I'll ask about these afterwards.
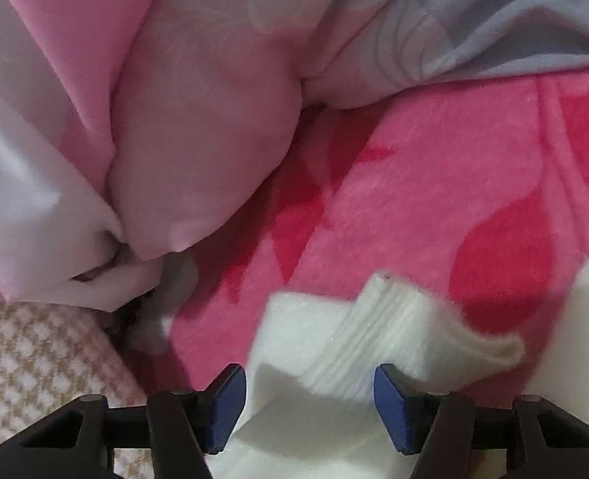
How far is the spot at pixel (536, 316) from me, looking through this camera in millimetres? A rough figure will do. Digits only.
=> 110
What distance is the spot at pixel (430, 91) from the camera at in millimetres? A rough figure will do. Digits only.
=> 147
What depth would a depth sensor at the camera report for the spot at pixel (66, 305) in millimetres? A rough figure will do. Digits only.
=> 197
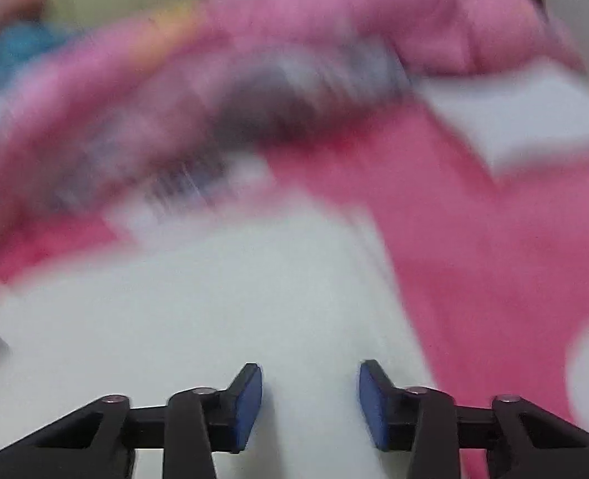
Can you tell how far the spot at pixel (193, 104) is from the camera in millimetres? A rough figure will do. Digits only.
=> 578
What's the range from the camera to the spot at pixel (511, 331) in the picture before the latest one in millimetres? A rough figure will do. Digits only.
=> 114
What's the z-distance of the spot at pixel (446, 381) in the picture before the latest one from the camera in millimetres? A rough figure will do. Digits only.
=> 108
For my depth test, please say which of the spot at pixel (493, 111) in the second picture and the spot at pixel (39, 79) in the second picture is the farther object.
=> spot at pixel (39, 79) in the second picture
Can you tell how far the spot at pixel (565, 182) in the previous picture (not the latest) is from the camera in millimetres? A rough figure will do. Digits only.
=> 111
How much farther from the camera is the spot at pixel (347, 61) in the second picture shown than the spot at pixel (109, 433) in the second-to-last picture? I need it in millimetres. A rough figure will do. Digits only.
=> 576
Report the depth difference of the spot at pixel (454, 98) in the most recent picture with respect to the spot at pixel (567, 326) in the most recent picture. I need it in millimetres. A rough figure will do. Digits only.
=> 354
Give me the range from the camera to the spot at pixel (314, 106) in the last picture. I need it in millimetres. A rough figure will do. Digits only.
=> 532
